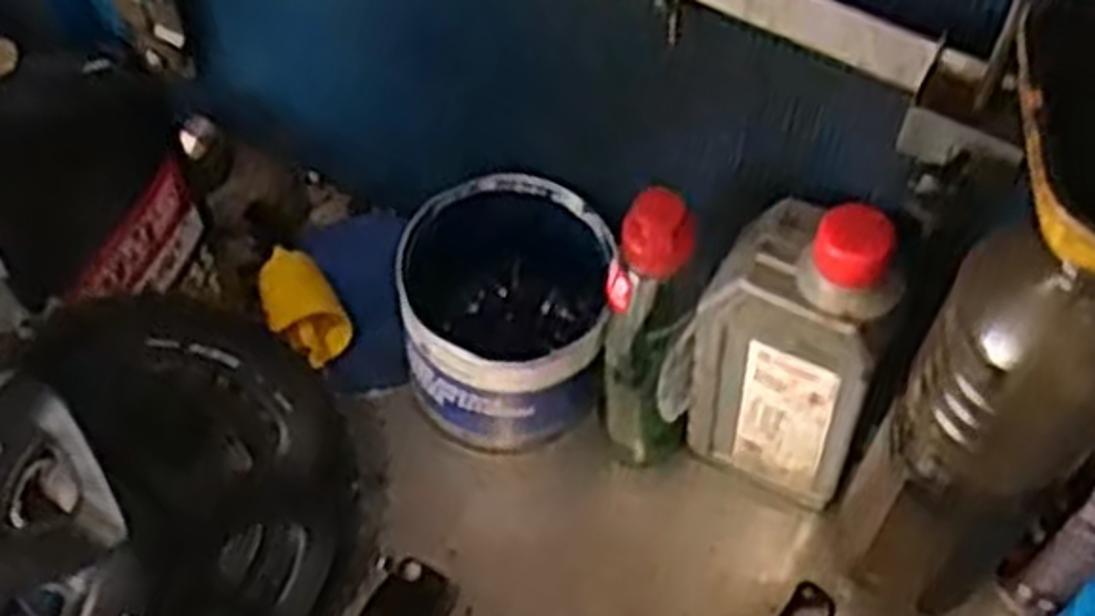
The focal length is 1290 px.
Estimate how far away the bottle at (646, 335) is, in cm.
59.7
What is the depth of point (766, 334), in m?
0.555
